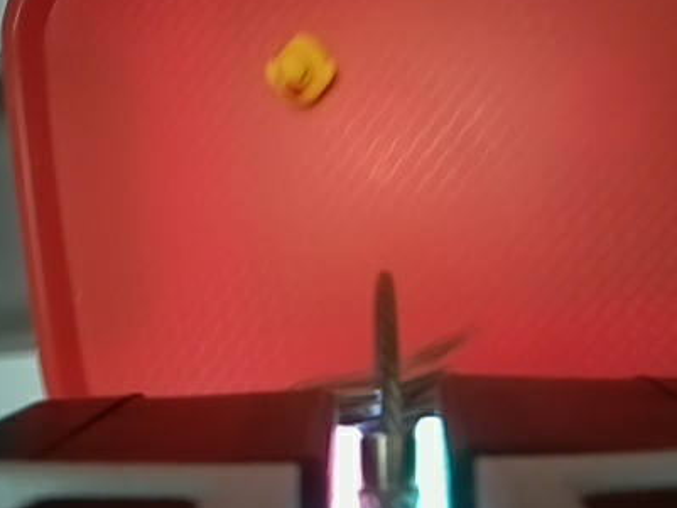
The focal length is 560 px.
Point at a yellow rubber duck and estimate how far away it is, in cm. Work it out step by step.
Pixel: (301, 71)
Opposite edges: (280, 93), (324, 49)
Apparent size = sqrt((324 - 280)^2 + (93 - 49)^2) = 62 px
Physical size ≈ 3.2 cm
Depth = focal length * physical size / apparent size = 560 * 3.2 / 62 = 28.9 cm
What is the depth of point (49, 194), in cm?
31.1
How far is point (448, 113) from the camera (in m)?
0.29
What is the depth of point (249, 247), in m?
0.30
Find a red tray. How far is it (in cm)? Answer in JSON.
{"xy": [546, 139], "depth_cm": 28.6}
